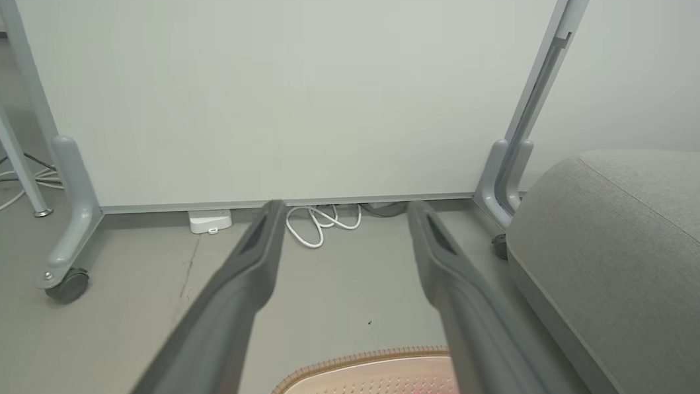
The camera sees point 492,75 at a depth of 69.4 centimetres.
From the lens, point 388,289 is about 68.9 centimetres away.
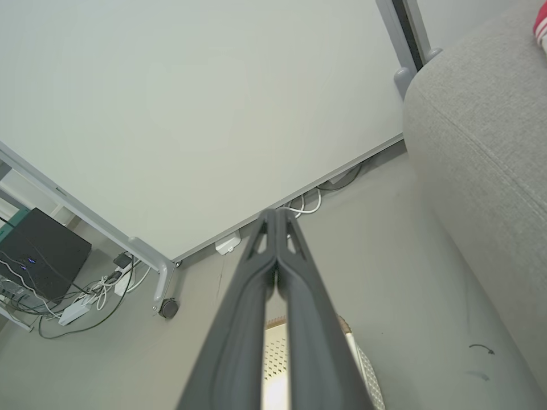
The camera sees point 69,61 at a depth of 61.3 centimetres.
From the lens, point 288,175 is about 82.1 centimetres away.
